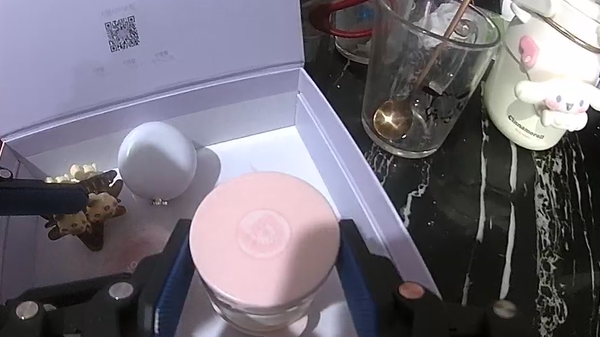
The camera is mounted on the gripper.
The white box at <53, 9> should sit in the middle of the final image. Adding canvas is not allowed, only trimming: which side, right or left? right
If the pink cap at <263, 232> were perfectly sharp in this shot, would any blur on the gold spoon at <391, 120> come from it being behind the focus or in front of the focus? behind the focus
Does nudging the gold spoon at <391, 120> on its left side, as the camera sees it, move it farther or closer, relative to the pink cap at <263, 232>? farther
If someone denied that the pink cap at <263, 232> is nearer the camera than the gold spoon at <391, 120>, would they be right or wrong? wrong
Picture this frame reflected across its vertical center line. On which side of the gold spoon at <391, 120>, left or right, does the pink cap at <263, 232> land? right
